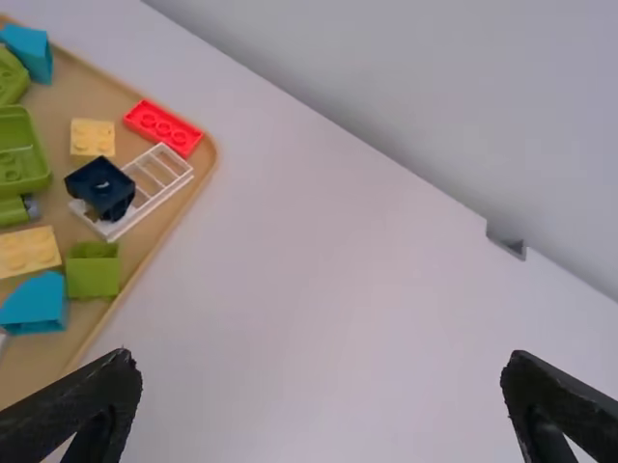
camera to the surface at <34, 378> distance pls
Options: 0.111 m | 0.240 m | 0.024 m | 0.051 m

0.240 m

Please compute the straight-line distance between the surface at <34, 378> and the surface at <321, 289>.
Options: 0.113 m | 0.221 m | 0.431 m | 0.843 m

0.221 m

Does the camera see the surface at <200, 362> from a shorter distance than the surface at <196, 122>?
Options: Yes | No

Yes

